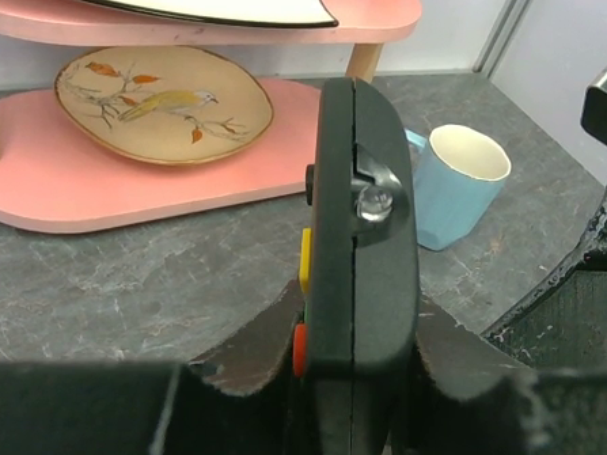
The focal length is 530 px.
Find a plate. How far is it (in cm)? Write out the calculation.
Pixel: (159, 105)
Edges: (61, 105), (272, 105)
Size in the image = 272 - 61 = 211 px
True size: about 19.3 cm
Distance = focal length * true size / size in the image = 530 * 19.3 / 211 = 48.5 cm
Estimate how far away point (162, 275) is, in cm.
43.5
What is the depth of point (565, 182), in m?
0.739
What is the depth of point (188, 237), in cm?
47.1
